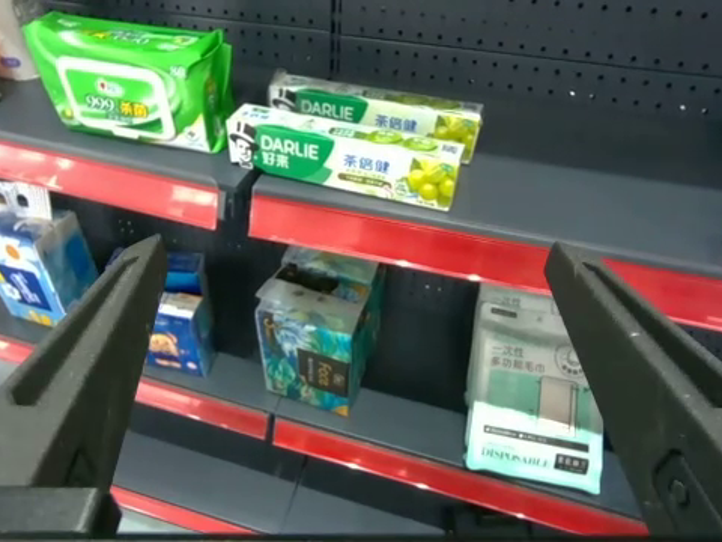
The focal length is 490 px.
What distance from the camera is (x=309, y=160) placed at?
445 mm

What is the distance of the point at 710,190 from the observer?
1.649ft

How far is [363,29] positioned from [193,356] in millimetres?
486

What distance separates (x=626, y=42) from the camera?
1.872 ft

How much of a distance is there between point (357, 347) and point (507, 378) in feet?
0.707

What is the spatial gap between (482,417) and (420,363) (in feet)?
0.472

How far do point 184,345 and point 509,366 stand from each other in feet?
1.476

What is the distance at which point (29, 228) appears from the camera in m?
0.658

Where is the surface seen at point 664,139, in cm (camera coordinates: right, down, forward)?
(33.4, -14.6, 57.5)

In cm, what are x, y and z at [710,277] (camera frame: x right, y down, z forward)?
(27.4, 0.6, 41.0)

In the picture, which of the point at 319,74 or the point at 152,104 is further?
the point at 319,74

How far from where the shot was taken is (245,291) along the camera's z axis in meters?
0.809

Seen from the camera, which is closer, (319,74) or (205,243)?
(319,74)

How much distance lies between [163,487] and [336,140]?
79.5cm

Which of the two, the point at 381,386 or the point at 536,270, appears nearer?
the point at 536,270

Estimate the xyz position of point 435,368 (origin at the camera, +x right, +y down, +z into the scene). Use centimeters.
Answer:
(11.4, 15.3, 78.1)

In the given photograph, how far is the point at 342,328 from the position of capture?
23.25 inches

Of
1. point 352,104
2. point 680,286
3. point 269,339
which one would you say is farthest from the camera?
point 269,339

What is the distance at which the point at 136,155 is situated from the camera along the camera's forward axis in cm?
46.0

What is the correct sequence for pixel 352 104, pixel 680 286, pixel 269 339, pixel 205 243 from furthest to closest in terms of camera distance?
1. pixel 205 243
2. pixel 269 339
3. pixel 352 104
4. pixel 680 286

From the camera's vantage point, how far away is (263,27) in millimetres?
630

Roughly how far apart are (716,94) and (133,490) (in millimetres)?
1077

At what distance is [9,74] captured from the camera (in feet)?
1.851
